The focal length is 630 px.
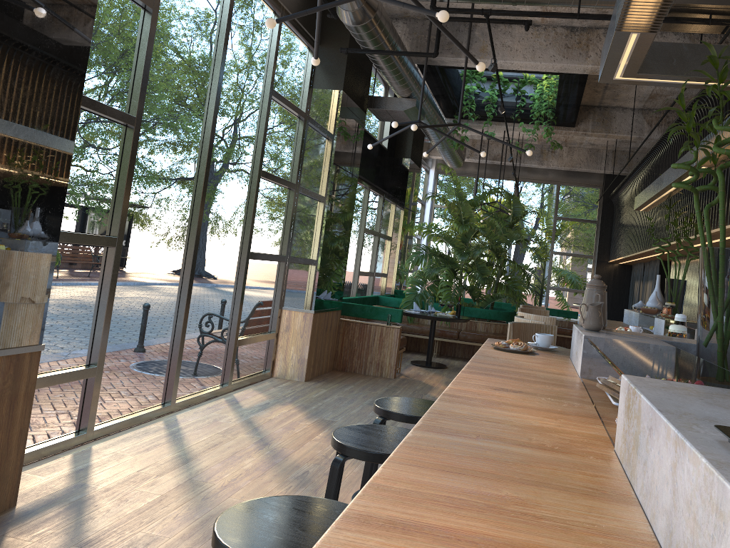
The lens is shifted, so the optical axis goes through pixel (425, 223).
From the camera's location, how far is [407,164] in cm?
1110

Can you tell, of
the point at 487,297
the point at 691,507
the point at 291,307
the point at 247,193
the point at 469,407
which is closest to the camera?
the point at 691,507

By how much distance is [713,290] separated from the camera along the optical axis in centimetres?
228

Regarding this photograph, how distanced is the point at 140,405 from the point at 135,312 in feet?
2.42

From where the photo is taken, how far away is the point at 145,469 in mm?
3757

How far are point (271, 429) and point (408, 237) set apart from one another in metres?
6.94

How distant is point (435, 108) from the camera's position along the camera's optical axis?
9.12 meters

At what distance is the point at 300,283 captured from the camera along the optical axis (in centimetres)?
705

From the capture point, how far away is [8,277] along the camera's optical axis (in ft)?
9.47

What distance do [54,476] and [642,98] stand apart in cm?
909

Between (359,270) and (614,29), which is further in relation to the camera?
(359,270)

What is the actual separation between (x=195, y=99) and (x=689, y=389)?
4.69 metres

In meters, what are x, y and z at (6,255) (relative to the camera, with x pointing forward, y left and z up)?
(2.87, 1.90, -0.15)

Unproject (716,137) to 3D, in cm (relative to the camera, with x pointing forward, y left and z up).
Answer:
(250, -115, 34)

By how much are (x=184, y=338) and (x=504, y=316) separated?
6432mm

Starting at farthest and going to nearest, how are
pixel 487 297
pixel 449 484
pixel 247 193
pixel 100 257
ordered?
pixel 487 297 > pixel 247 193 > pixel 100 257 > pixel 449 484

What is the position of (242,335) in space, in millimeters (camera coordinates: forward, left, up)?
(6310, 1819, -1112)

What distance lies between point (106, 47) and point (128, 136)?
59 centimetres

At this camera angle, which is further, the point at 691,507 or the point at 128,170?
the point at 128,170

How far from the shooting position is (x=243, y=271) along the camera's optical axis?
608cm

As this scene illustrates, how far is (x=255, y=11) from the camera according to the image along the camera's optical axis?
5868 mm

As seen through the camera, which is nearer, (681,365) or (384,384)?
(681,365)

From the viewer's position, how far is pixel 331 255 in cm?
738
